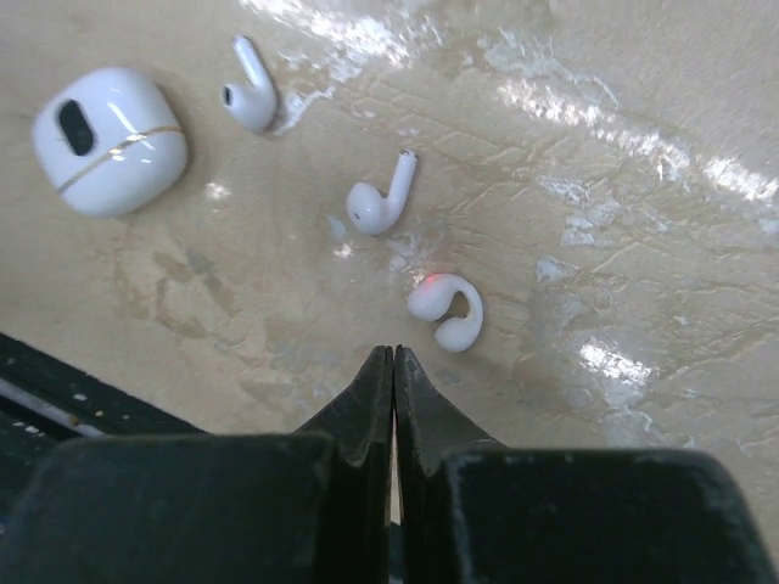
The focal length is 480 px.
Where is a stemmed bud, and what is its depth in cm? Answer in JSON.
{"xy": [379, 202], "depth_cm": 16.0}
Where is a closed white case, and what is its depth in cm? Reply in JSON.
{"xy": [111, 139], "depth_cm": 16.1}
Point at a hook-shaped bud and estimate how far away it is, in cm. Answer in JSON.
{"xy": [458, 335], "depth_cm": 16.9}
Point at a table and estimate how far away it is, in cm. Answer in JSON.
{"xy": [633, 243], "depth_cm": 15.6}
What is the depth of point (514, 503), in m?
0.031
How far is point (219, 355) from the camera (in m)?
0.200
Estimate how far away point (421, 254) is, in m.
0.172
